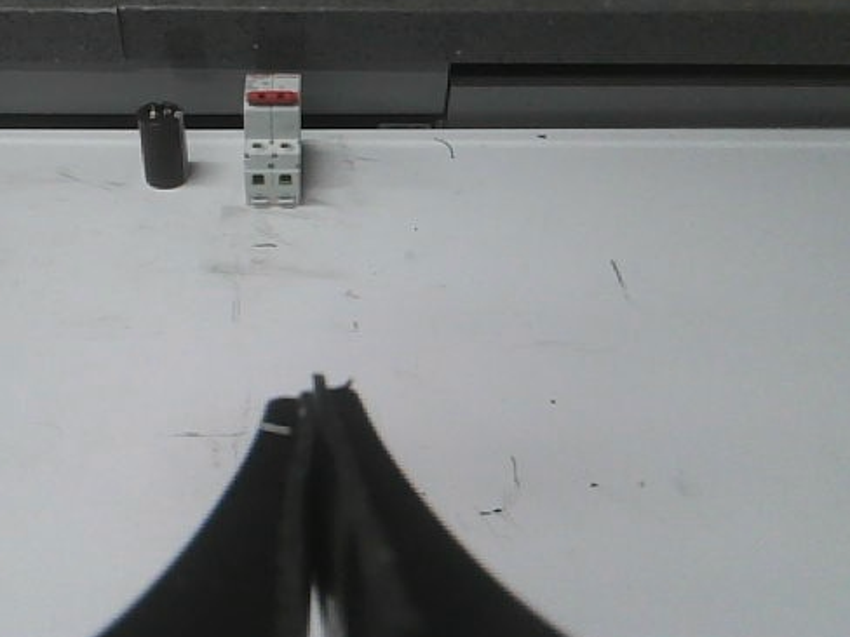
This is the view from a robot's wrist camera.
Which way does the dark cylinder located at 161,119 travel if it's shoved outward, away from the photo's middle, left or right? Left.
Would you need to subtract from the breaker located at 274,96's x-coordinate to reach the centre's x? No.
